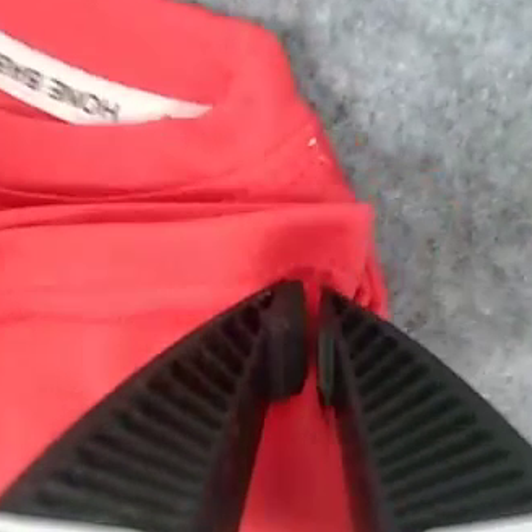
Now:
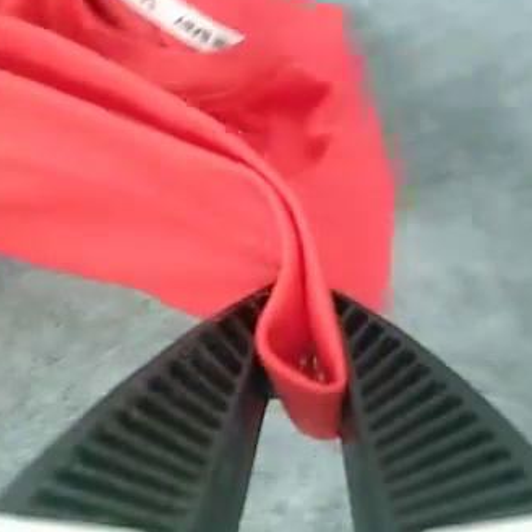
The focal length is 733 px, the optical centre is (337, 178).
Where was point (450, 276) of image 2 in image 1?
out of view
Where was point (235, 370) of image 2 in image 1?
on the gripper
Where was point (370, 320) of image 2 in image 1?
on the gripper
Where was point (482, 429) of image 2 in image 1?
on the gripper
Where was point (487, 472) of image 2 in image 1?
on the gripper
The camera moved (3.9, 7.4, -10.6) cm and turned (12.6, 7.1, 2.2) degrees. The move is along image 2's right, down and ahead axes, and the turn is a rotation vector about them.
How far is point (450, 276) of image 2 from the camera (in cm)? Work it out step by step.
Same point in image 1: out of view, so can't triangulate
Depth by eye: about 27.2 cm
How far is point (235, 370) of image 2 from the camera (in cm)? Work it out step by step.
Same point in image 1: it moves with the camera, so can't triangulate
Depth by eye: about 11.2 cm
